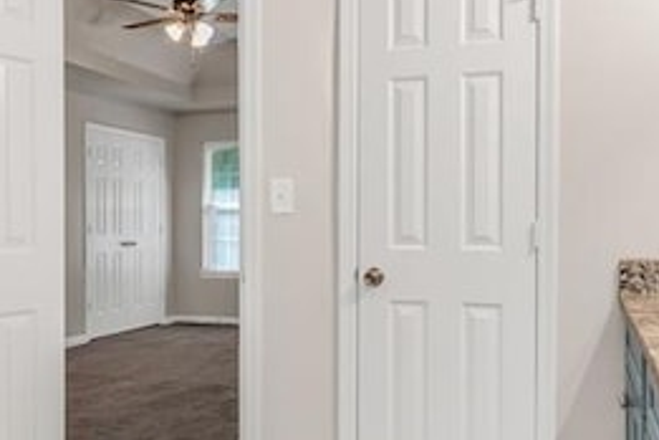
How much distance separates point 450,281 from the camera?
7.81 ft

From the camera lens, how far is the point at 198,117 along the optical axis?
8.00 m

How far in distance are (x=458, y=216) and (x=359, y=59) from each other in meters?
0.62

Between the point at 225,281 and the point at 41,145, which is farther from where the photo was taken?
the point at 225,281

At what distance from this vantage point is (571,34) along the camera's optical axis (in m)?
2.26

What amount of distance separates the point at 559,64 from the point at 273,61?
908 millimetres

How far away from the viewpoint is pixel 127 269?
23.9 feet

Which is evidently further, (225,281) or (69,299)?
(225,281)

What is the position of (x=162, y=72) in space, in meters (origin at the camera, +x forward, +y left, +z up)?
(6.58, 1.49, 1.31)

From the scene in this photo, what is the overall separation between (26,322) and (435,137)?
4.52 feet

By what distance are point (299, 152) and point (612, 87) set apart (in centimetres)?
100

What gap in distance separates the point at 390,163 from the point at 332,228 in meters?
0.29

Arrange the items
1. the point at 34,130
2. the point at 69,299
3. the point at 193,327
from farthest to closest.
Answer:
the point at 193,327, the point at 69,299, the point at 34,130

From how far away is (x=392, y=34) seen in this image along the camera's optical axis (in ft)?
8.03

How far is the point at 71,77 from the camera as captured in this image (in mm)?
6070

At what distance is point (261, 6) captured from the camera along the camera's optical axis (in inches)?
96.8

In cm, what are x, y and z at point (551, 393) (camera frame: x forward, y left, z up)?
(228, -68, -54)

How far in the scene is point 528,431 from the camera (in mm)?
2309

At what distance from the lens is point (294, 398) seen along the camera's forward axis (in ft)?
8.14

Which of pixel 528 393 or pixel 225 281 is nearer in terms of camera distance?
pixel 528 393

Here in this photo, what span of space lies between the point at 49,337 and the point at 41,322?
0.06m

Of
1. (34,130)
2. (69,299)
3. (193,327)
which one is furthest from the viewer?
(193,327)

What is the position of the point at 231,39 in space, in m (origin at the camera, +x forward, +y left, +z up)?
(6.30, 0.84, 1.53)
